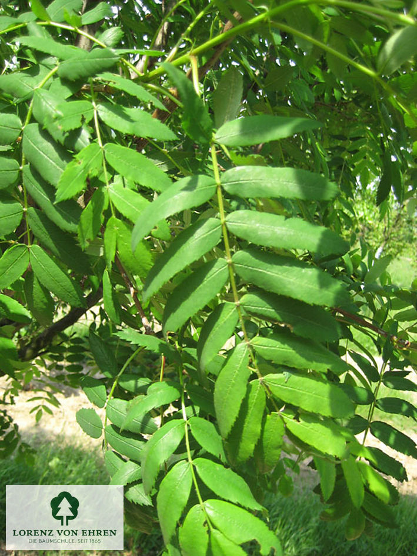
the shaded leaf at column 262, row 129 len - 50 mm.
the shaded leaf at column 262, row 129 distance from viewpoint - 346 mm.
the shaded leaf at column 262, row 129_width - 13 mm.
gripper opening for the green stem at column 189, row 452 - 2 mm.
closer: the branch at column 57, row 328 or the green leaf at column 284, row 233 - The green leaf.
